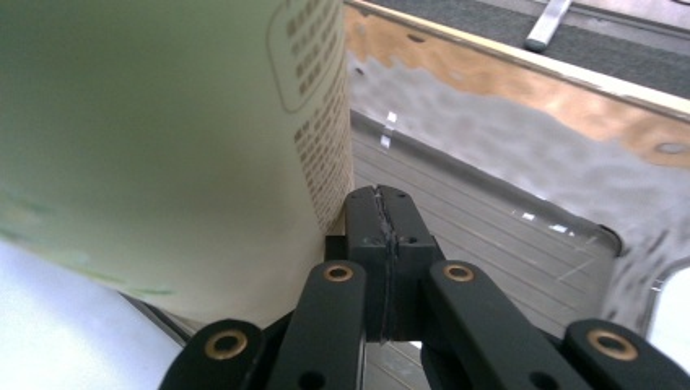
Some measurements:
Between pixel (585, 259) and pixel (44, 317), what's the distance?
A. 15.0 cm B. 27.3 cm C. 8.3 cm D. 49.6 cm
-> B
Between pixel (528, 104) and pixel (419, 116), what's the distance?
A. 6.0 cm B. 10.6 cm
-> A
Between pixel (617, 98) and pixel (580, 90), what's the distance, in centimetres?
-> 1.3 cm
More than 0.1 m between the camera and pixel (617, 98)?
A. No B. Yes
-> B
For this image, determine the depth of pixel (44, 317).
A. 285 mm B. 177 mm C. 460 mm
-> B
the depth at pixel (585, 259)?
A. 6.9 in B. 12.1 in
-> A
